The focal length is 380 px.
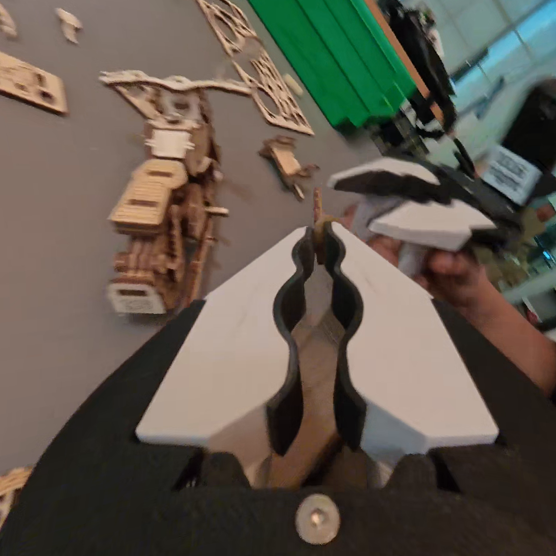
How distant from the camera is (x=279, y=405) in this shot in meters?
0.072

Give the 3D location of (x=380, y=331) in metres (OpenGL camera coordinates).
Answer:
(0.024, -0.012, -0.084)

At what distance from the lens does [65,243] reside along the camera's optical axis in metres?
0.153

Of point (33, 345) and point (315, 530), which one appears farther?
point (33, 345)

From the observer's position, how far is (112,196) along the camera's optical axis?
0.586ft

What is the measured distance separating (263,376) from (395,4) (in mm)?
1800

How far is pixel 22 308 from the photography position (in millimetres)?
133

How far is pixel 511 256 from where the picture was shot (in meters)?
3.881

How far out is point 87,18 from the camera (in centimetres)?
22.4

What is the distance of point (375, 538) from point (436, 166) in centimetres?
27.2

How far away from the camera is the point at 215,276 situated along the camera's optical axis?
0.202 meters

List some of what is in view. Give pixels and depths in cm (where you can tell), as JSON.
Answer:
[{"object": "small wooden gear", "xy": [317, 209]}, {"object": "motorcycle", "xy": [166, 203], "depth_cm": 13.6}]

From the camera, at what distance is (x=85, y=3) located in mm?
229

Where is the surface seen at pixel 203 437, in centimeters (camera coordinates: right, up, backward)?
(-1.2, -2.7, -6.7)

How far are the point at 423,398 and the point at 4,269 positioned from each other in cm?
13.5

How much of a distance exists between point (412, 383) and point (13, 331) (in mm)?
121
